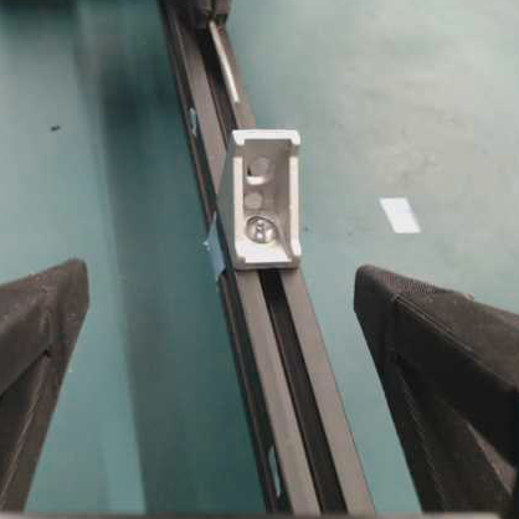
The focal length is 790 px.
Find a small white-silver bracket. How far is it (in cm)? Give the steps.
Position in the image: (258, 191)
Edges: (259, 129), (260, 267)
Size in pixels = √((260 − 259)² + (267 − 129)²) = 138 px
Real size ≈ 3.7 cm
Depth = focal length × real size / size in pixels = 790 × 3.7 / 138 = 21.2 cm
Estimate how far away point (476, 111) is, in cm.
34.3
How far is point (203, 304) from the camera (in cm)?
25.3
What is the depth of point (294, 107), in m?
0.331
